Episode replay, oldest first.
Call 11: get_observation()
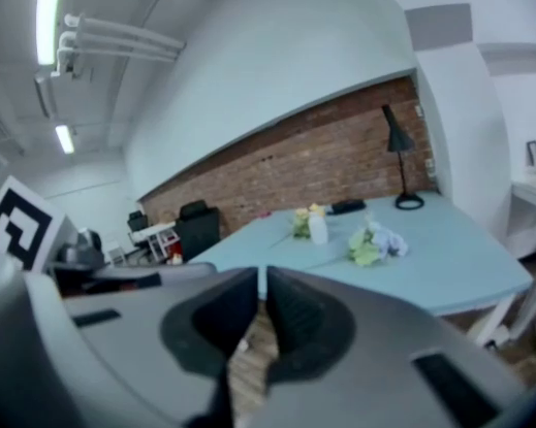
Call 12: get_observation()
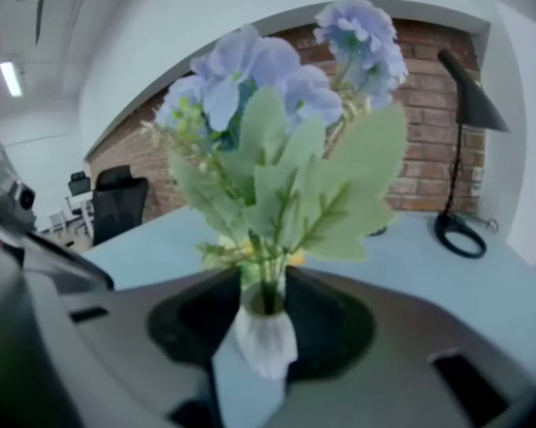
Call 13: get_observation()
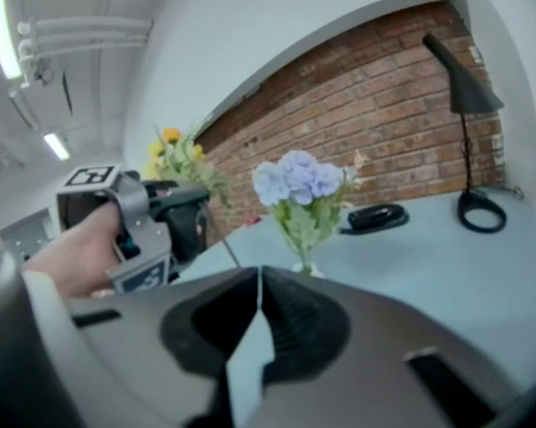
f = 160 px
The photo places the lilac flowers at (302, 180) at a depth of 17.9 cm.
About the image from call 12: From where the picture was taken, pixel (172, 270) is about 30.2 cm away.
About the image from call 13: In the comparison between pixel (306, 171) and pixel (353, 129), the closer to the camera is pixel (306, 171).
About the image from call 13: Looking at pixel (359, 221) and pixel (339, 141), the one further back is pixel (339, 141).
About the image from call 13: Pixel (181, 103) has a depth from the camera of 80.4 cm.
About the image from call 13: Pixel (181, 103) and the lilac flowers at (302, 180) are 113.8 cm apart.
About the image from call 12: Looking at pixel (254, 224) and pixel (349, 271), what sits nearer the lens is pixel (254, 224).
